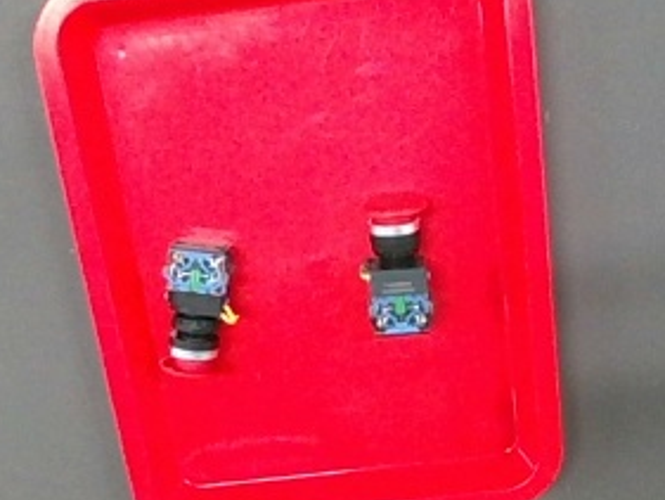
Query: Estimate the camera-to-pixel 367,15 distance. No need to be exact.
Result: Pixel 367,15 sits 21 inches from the camera.
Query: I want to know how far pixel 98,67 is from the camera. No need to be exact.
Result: The range from the camera to pixel 98,67 is 21 inches.
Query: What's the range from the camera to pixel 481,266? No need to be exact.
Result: The z-distance from the camera to pixel 481,266 is 22 inches.
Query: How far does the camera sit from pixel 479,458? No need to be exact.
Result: Pixel 479,458 appears at a camera distance of 23 inches.
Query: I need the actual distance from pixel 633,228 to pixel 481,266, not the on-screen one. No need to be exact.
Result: The actual distance between pixel 633,228 and pixel 481,266 is close to 4 inches.
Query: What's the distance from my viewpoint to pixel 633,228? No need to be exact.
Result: Measured from the camera, pixel 633,228 is 21 inches away.
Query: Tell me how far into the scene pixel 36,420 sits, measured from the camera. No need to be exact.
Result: Pixel 36,420 has a depth from the camera of 23 inches.
